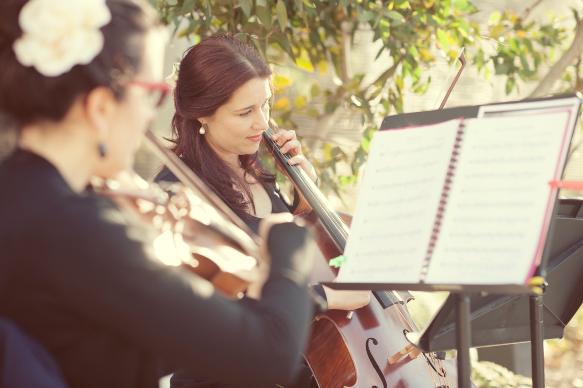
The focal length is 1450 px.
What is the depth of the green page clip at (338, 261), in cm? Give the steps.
Opposite edges: (328, 265), (346, 258)
True span ≈ 3.4 cm
Apparent span = sqrt((346 - 328)^2 + (265 - 258)^2) = 19 px
Distance from the camera = focal length * true span / apparent span = 1450 * 3.4 / 19 = 259.5 cm
